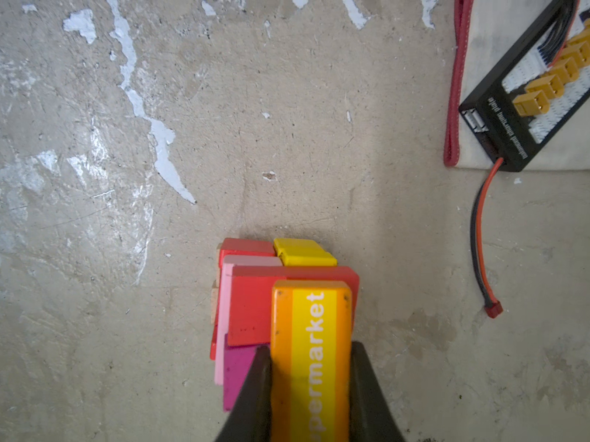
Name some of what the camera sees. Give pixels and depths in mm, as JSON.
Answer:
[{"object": "orange block", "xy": [311, 318], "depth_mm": 78}]

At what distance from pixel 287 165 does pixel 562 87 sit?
0.658 feet

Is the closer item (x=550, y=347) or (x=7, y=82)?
(x=7, y=82)

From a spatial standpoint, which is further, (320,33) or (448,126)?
(448,126)

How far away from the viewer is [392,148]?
19.1 centimetres

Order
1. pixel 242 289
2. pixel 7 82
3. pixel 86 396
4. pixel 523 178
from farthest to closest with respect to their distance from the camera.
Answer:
pixel 523 178, pixel 86 396, pixel 7 82, pixel 242 289

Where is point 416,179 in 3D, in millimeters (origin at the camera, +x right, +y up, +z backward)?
(99, 31, -199)

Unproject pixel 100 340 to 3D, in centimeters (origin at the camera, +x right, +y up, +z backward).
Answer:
(-12.9, -7.4, -17.1)

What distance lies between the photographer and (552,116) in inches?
7.23

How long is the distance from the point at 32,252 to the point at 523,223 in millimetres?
382

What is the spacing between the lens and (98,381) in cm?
17.4

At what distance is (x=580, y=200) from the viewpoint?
240 millimetres

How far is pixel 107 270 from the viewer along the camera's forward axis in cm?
16.5

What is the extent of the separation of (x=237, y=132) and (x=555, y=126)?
240 mm

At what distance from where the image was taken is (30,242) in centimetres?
15.4

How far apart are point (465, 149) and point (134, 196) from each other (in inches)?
9.55

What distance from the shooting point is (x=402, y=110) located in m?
0.188

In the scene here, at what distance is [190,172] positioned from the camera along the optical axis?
0.165 meters
